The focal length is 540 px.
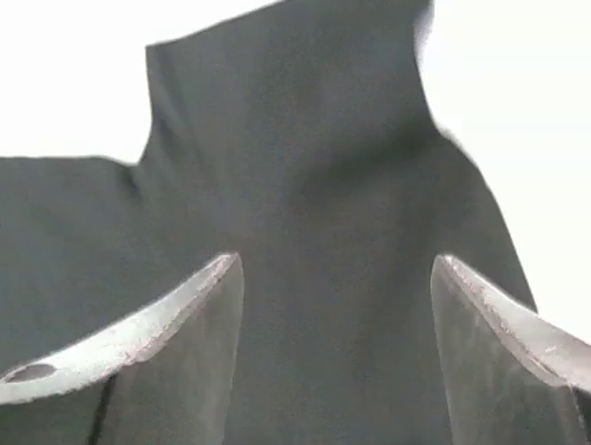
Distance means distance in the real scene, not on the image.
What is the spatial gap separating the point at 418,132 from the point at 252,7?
0.437ft

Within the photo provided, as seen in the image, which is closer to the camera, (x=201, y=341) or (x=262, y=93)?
(x=201, y=341)

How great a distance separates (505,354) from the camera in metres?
0.089

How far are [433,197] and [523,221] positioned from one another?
0.171ft

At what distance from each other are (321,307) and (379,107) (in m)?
0.121

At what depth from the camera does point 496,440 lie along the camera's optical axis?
92 millimetres

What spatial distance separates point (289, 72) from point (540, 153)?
6.00 inches

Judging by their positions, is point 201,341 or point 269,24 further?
point 269,24

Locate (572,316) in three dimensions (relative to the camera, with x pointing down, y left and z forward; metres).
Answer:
(0.052, -0.153, 0.287)

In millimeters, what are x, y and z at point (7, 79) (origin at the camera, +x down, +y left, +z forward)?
(-101, 204, 399)

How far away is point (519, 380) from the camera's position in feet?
0.268

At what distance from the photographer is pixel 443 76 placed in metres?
0.313

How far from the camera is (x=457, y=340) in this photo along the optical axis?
12.1 cm

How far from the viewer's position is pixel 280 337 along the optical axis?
32.5 cm

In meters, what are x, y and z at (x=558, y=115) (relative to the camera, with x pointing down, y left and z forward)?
(-0.060, -0.146, 0.294)

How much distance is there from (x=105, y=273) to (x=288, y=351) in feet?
0.440

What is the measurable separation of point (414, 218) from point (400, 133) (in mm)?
49

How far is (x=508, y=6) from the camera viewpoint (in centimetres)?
30.5

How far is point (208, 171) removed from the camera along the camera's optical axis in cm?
34.0

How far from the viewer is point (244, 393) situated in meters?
0.329
